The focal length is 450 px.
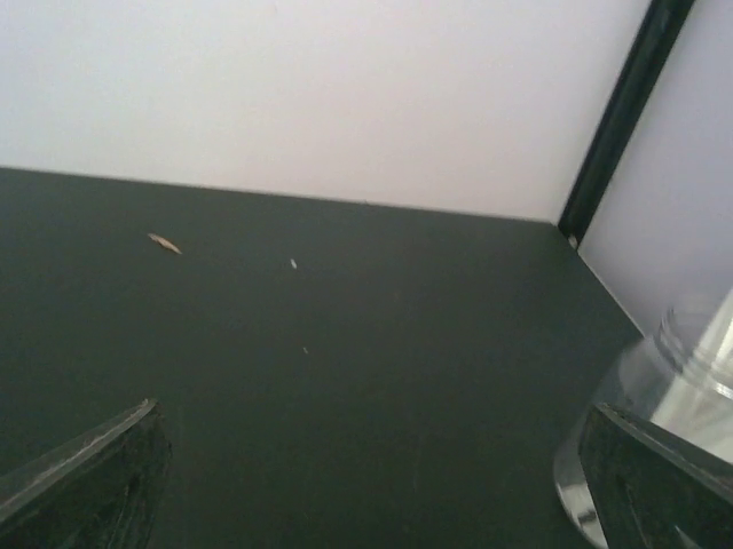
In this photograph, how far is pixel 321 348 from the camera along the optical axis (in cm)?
32.5

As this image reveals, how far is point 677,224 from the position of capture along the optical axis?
17.15 inches

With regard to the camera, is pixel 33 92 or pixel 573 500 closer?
pixel 573 500

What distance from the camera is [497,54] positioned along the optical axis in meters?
0.487

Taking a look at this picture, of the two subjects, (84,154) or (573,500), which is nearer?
(573,500)

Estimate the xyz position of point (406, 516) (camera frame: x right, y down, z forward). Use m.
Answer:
(0.023, 0.124, 0.229)

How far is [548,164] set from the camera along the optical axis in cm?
56.0

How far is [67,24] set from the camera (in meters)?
0.457

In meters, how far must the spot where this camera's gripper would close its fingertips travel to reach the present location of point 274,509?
0.161

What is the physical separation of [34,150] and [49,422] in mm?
421

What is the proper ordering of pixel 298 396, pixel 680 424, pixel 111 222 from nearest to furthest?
pixel 680 424
pixel 298 396
pixel 111 222

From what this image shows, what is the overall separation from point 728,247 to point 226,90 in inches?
20.24

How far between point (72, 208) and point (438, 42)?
16.43 inches

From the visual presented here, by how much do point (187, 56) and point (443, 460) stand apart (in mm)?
470

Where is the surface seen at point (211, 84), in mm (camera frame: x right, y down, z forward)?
(-167, -213, 494)

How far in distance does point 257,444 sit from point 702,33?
537mm

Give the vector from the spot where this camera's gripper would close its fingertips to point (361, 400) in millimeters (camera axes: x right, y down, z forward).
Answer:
(-3, 47, 193)

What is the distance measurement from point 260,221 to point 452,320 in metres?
0.230

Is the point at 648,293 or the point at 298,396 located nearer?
the point at 298,396

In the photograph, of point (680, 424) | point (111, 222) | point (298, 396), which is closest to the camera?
point (680, 424)

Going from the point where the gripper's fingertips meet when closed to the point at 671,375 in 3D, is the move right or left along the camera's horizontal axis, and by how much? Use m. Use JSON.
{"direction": "right", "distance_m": 0.135}

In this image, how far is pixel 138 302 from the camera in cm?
34.2

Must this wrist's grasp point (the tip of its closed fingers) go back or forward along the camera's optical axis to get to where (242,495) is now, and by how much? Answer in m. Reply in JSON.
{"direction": "forward", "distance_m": 0.132}

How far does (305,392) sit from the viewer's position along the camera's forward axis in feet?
0.946

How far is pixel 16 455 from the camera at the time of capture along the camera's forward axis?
0.230 metres

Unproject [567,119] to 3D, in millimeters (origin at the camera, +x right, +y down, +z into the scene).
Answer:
(245, -187, 530)

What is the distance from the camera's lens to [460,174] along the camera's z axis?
1.852 feet
